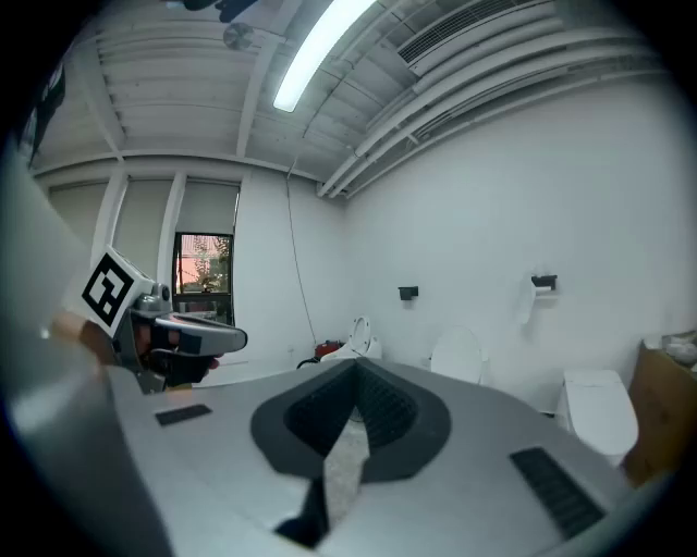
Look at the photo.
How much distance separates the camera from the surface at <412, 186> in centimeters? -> Roughly 158 centimetres.
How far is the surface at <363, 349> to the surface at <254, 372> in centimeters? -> Roughly 135 centimetres in a straight line.
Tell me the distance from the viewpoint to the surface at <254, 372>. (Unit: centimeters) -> 163 centimetres.
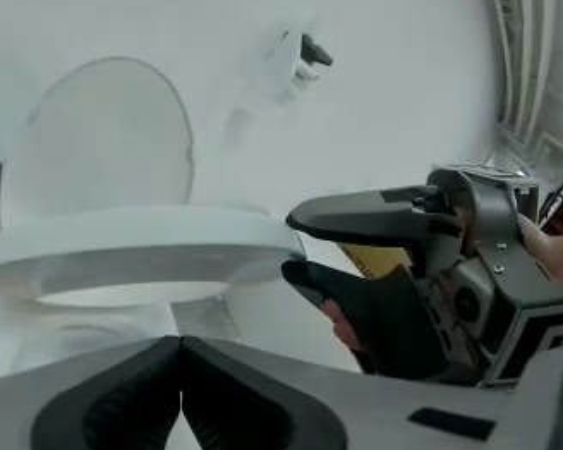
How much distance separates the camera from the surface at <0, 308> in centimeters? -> Roughly 25 centimetres.
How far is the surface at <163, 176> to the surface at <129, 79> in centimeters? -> Roughly 19 centimetres in a straight line.
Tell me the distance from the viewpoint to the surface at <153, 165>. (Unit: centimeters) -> 43 centimetres.
